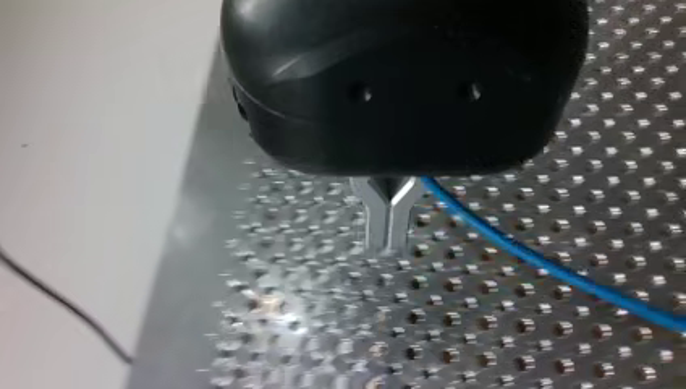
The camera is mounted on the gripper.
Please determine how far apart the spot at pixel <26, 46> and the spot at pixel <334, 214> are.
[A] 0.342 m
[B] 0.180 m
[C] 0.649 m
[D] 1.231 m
[A] 0.342 m
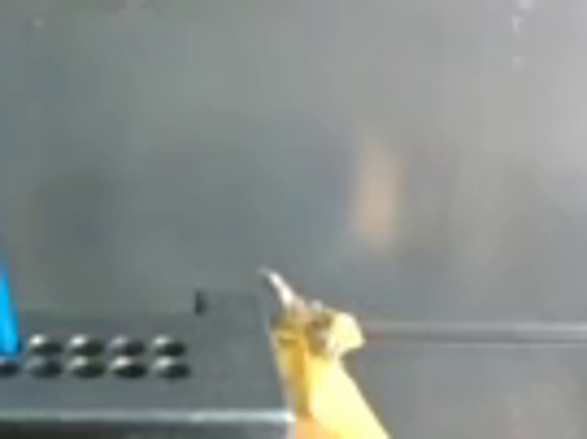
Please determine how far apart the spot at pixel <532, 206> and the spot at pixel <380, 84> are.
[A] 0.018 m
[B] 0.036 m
[B] 0.036 m
